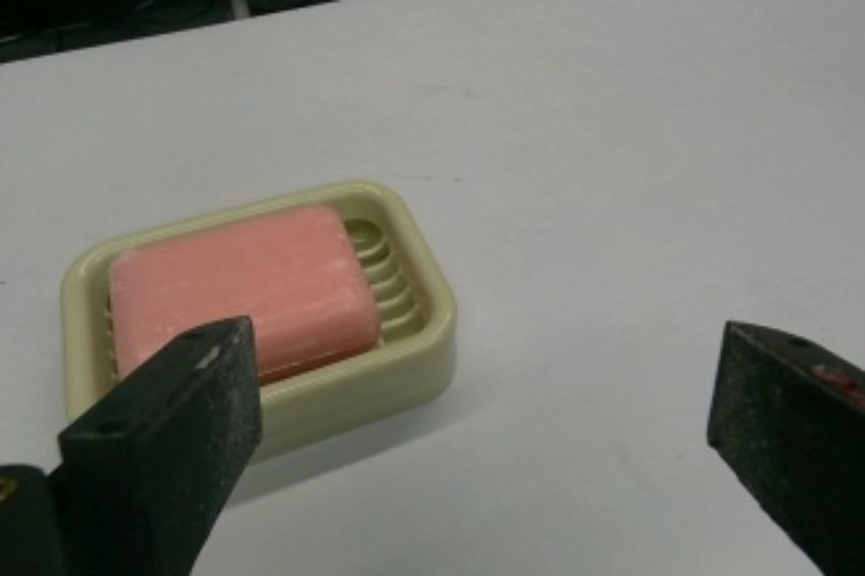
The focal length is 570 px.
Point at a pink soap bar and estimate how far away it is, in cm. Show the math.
Location: (266, 269)
Endpoints: (113, 337), (363, 274)
Size in pixels = sqrt((363 - 113)^2 + (337 - 274)^2) = 258 px
Actual size ≈ 7.5 cm
Depth = focal length * actual size / size in pixels = 570 * 7.5 / 258 = 16.6 cm
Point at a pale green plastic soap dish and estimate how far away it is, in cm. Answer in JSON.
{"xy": [319, 403], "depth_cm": 17.7}
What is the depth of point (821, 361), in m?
0.077
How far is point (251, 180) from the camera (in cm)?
26.6
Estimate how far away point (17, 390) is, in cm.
19.9
